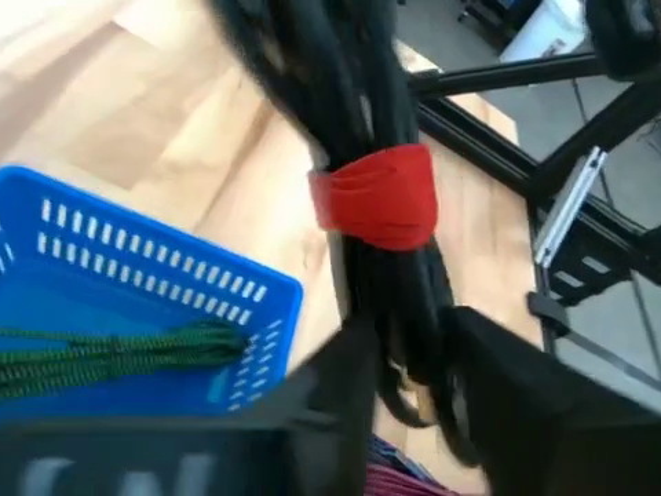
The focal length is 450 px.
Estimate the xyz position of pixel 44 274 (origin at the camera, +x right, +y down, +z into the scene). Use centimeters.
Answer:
(-15.2, 1.5, 25.5)

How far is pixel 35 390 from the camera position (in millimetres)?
191

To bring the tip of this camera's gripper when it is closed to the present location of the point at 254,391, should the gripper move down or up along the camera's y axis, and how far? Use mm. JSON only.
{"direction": "down", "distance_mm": 53}

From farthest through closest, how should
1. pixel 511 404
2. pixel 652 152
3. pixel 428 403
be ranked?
pixel 652 152 > pixel 428 403 > pixel 511 404

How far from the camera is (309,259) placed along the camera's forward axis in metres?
0.348

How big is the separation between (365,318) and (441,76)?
456mm

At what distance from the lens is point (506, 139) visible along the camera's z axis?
0.580 metres

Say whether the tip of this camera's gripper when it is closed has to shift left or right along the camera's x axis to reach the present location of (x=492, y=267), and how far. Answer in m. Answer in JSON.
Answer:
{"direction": "right", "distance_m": 0.149}

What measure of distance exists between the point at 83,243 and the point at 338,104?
0.697 ft

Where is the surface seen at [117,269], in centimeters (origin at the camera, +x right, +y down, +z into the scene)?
(-11.7, 1.2, 26.1)

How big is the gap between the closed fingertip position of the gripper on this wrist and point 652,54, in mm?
119

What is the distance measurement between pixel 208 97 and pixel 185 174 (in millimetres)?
94

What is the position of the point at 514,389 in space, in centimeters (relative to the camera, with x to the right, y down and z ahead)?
(2.9, 2.2, 6.7)

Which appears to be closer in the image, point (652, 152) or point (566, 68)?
point (566, 68)

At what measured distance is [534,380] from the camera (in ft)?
0.213

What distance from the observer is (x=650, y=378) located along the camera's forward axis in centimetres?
196.3

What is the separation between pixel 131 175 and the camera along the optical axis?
31.8cm

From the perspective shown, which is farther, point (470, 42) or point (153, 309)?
point (470, 42)

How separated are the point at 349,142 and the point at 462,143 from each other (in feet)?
1.621

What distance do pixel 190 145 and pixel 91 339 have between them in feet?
0.619

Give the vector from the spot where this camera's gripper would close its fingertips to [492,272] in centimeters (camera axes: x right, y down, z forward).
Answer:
(14.7, 0.5, 34.3)

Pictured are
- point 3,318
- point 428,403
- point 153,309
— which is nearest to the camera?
point 428,403

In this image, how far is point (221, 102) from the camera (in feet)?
1.310

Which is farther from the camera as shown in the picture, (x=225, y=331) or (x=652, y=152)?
(x=652, y=152)

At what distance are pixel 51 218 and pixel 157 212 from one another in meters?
0.077

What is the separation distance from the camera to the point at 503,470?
0.237 ft

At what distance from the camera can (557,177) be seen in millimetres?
533
